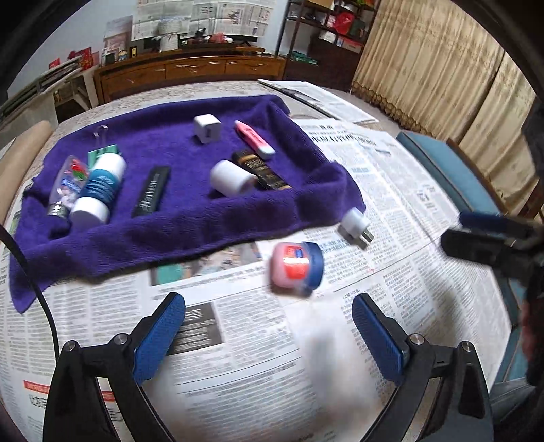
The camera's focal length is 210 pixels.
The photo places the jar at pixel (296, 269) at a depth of 139 mm.
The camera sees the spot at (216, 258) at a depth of 154 mm.
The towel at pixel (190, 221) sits 131 mm from the camera.
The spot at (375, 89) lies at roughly 1826 mm from the camera.
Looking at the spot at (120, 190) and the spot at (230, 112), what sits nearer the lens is the spot at (120, 190).
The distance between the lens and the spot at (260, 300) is 142 mm.
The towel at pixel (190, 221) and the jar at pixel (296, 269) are 78 mm apart.
